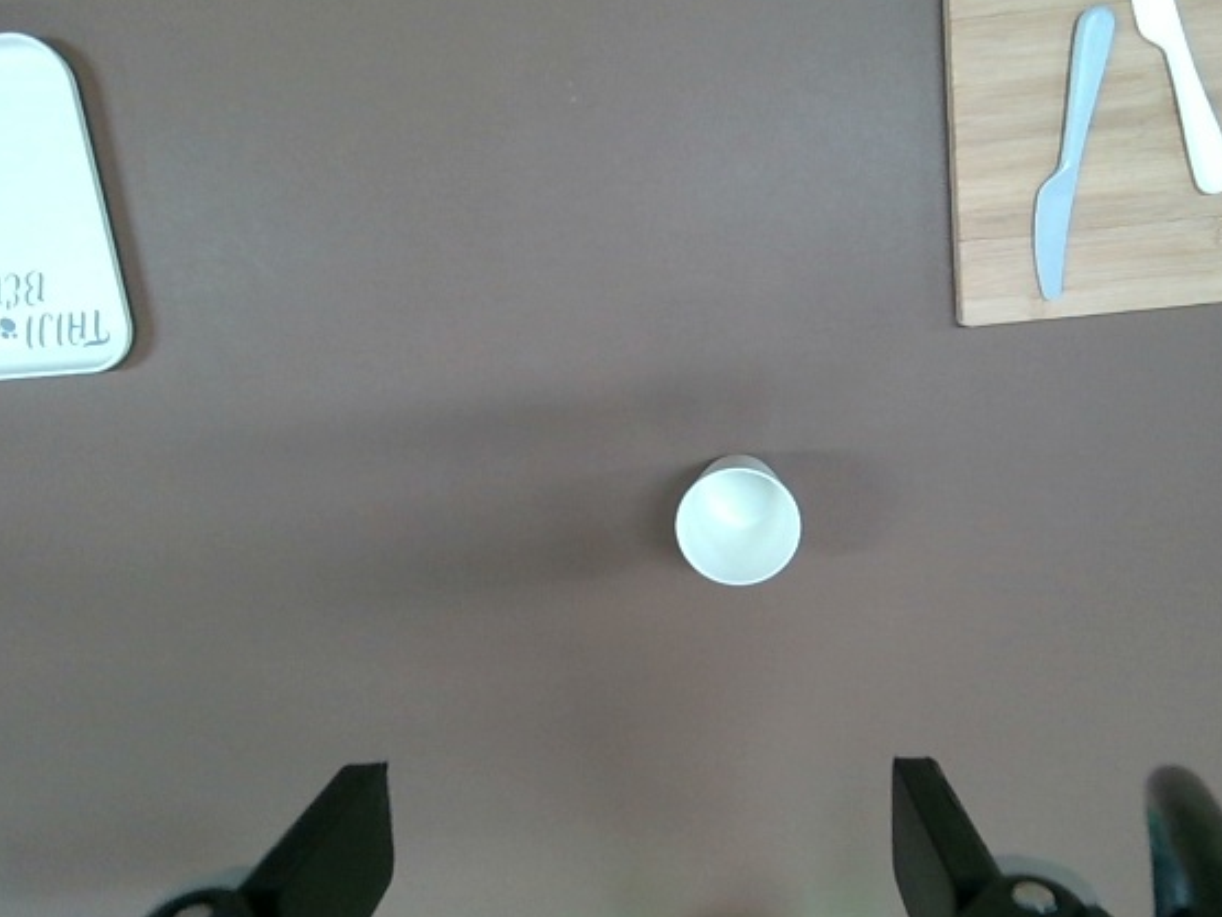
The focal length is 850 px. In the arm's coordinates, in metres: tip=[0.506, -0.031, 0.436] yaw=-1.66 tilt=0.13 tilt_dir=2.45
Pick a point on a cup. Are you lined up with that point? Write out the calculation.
Cup: pixel (739, 515)
Going straight down, the gripper lands at: (722, 407)
Gap right in the image ≈ 0.013 m
Gap up in the image ≈ -0.073 m
Image right, in the arm's axes = (cos(yaw), sin(yaw)) = (cos(-1.66), sin(-1.66)) = (-0.089, -0.996)
Image up, in the arm's axes = (-sin(yaw), cos(yaw)) = (0.996, -0.089)
Move = gap right × image right + gap up × image up = 0.013 × (-0.089, -0.996) + (-0.073) × (0.996, -0.089) = (-0.074, -0.006) m
New position = tip + move = (0.506, -0.031) + (-0.074, -0.006) = (0.432, -0.037) m
Length of the move = √((-0.074)² + (-0.006)²) = 0.074 m
Lined up (within 0.02 m)? 0.074 ≥ 0.02, so no
